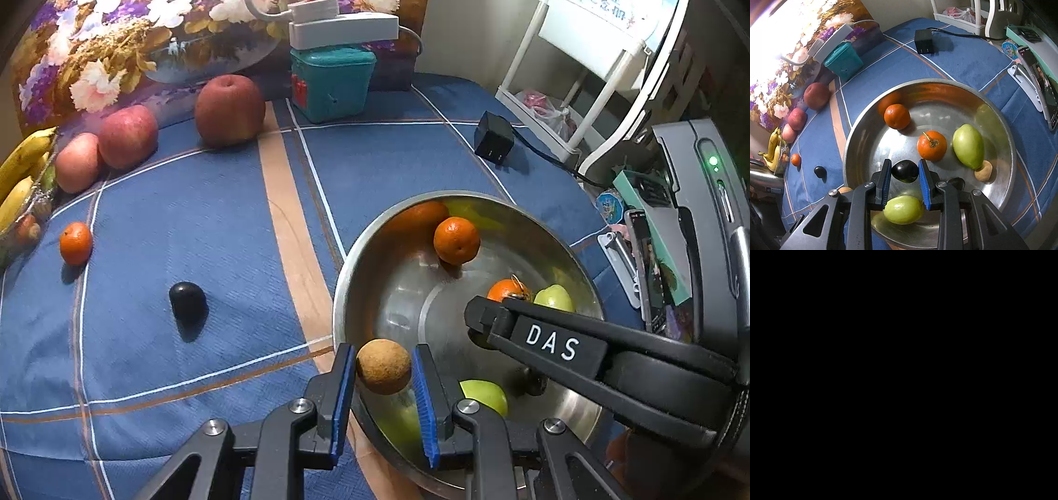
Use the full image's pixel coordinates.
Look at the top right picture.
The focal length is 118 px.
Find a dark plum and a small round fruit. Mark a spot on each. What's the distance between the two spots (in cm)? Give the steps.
Dark plum: at (905, 171), depth ~ 11.3 cm
Small round fruit: at (982, 171), depth ~ 11.0 cm
Difference in the image plane ~ 9.2 cm
Depth difference = 11.3 - 11.0 = 0.3 cm
Total distance = sqrt(difference in the image plane**2 + depth difference**2) = sqrt(9.2**2 + 0.3**2) = 9.2 cm
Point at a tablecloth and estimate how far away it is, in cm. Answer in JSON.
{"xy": [962, 63], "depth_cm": 18.2}
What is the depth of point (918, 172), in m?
0.120
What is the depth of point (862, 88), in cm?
23.5
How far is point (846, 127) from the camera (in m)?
0.214
